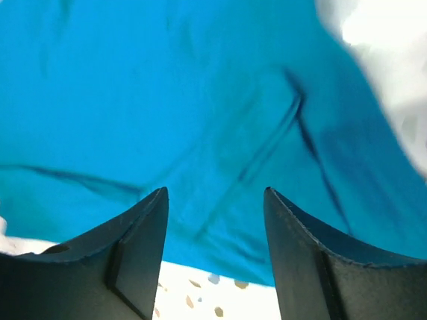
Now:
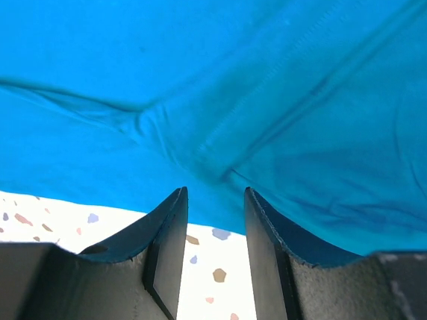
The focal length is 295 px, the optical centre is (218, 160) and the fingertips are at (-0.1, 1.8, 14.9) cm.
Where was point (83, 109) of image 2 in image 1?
[108, 192]
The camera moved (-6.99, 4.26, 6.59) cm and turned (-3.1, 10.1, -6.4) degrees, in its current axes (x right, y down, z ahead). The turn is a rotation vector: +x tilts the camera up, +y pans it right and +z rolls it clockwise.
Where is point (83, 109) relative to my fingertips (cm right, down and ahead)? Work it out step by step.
Same point in image 1: (108, 192)
Lens distortion: small
Without the rotation = (108, 192) rotated by (3.1, -10.1, 6.4) degrees = (42, 161)
Disparity in y = 161 - 109 = 52 px
Pixels from centre = 161 - 160 = 1 px
Depth = (focal length * move down - pixels from centre * move ahead) / disparity = (295 * 4.26 - 1 * 6.59) / 52 = (1256.7 - 6.59) / 52 = 1250.11 / 52 = 24.0 cm
Right of the camera = (x - centre x) * depth / focal length = (83 - 218) * 24.0 / 295 = -11.0 cm
Down from the camera = (y - centre y) * depth / focal length = (109 - 160) * 24.0 / 295 = -4.1 cm
Offset = (right, down, depth) - fingertips = (-11.0, -4.1, 24.0) - (-0.1, 1.8, 14.9) = (-10.9, -5.9, 9.1) cm
Would the fingertips close on that exact spot? no
